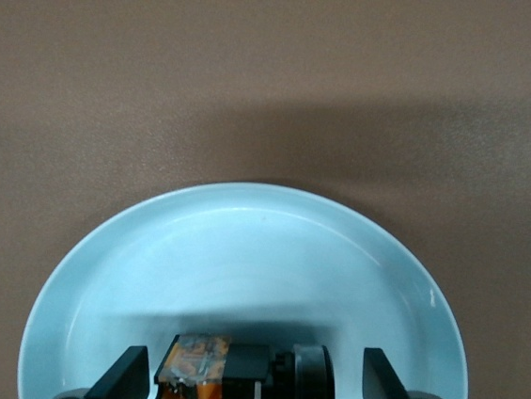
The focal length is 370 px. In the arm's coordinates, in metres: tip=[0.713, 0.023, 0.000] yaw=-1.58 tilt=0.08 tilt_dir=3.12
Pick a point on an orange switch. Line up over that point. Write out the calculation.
Orange switch: pixel (242, 391)
Where the gripper would land: (255, 367)
Error right in the picture ≈ -0.003 m
Error up in the picture ≈ 0.009 m, after correcting for the viewing angle (in raw pixels, the point is below the landing spot)
Picture right, in the arm's axes = (cos(yaw), sin(yaw)) = (cos(-1.58), sin(-1.58)) = (-0.009, -1.000)
Picture up, in the arm's axes = (-sin(yaw), cos(yaw)) = (1.000, -0.009)
Move = error right × picture right + error up × picture up = -0.003 × (-0.009, -1.000) + 0.009 × (1.000, -0.009) = (0.009, 0.003) m
Goal = tip + move = (0.713, 0.023) + (0.009, 0.003) = (0.722, 0.026) m
Distance to move = √(0.009² + 0.003²) = 0.009 m
Lined up before the move (within 0.02 m)? 0.009 < 0.02, so yes
